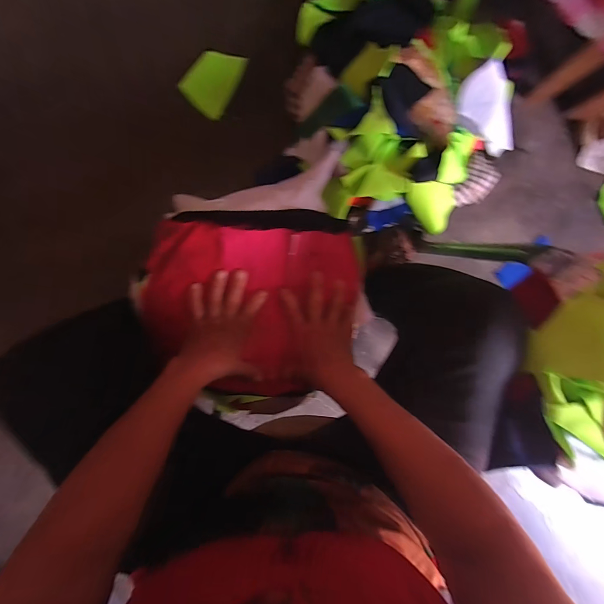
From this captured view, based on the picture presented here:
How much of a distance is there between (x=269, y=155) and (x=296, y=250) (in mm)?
459

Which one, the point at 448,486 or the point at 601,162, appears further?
the point at 601,162

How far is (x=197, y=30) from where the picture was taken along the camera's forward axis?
0.67m

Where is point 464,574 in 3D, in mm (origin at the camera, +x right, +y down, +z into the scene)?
(135, 227, 265)

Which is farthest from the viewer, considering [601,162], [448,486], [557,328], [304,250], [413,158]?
[601,162]

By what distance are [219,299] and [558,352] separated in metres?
0.41

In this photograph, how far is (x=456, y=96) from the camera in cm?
63.1

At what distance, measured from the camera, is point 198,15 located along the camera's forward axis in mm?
664

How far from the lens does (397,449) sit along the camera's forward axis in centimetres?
33.4

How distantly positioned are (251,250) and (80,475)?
310 millimetres

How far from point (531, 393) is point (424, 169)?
1.520ft

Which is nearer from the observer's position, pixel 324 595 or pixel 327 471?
pixel 324 595

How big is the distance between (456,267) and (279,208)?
562 mm

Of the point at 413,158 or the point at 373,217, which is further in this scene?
the point at 373,217

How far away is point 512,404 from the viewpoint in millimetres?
350

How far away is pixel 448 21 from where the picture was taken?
1.967 feet

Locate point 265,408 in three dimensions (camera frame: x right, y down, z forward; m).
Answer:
(-0.057, 0.166, 0.495)

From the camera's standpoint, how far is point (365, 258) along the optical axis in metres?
0.76

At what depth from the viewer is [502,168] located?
32.39 inches

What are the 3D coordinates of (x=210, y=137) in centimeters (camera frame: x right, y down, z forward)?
(-21.3, -38.2, 73.9)

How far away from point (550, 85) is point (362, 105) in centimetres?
45.3

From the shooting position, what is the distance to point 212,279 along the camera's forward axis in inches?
18.27

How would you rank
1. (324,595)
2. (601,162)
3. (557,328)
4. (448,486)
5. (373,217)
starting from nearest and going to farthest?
(324,595)
(448,486)
(557,328)
(373,217)
(601,162)
